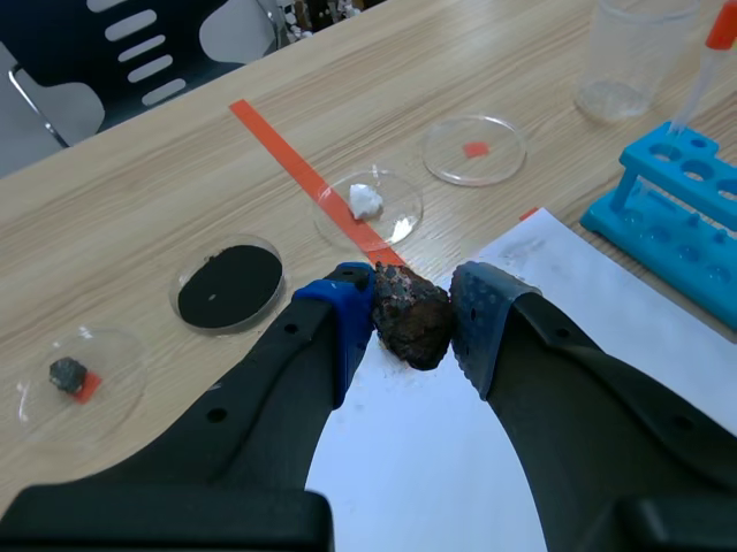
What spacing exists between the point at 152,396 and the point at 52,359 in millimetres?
93

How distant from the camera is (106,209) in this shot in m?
0.42

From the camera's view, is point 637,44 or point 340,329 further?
point 637,44

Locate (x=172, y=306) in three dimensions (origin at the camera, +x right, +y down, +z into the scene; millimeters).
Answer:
(-154, 17, 346)

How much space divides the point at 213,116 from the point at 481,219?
1.037 feet

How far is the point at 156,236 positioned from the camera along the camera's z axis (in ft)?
1.29

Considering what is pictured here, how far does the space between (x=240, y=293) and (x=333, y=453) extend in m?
0.14

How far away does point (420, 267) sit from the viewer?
0.34 meters

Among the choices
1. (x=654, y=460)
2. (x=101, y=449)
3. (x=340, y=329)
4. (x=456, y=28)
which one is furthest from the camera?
(x=456, y=28)

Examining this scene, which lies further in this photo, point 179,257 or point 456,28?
point 456,28

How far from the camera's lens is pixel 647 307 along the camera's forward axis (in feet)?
0.99

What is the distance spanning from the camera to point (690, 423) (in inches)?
2.71

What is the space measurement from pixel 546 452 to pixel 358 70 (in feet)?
1.63

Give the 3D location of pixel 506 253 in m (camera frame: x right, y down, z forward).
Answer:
(0.100, -0.023, 0.341)

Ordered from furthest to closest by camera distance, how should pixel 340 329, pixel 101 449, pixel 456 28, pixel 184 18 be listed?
pixel 184 18, pixel 456 28, pixel 101 449, pixel 340 329

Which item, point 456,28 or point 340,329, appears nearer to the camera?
point 340,329

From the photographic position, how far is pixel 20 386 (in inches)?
12.66

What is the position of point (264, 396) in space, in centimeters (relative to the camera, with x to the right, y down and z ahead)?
(-1.9, 2.0, 7.9)

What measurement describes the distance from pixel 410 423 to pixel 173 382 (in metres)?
0.17

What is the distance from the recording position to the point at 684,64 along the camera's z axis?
17.61 inches

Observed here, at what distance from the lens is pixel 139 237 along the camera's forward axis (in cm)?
39.5

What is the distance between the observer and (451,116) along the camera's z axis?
17.37 inches

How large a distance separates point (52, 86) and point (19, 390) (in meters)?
0.81
